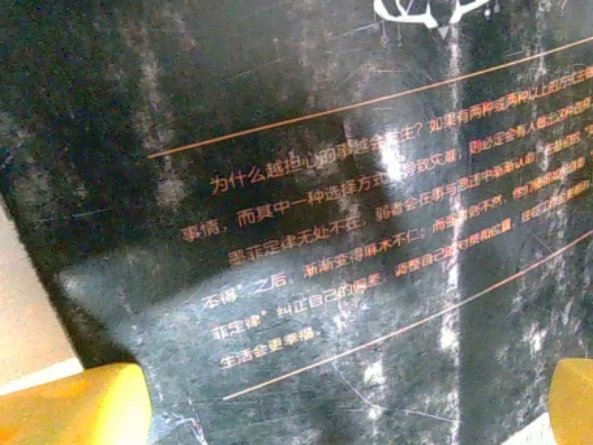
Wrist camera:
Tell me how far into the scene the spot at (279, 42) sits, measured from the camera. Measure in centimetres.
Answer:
roughly 8 cm
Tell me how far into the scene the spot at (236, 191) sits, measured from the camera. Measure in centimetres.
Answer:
roughly 9 cm
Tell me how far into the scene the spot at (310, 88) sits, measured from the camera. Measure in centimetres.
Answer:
roughly 9 cm
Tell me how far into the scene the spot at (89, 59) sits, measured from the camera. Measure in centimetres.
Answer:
roughly 7 cm
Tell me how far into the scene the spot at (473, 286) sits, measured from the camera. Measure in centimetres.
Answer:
roughly 12 cm
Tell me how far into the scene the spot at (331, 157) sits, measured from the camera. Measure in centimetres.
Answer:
roughly 9 cm
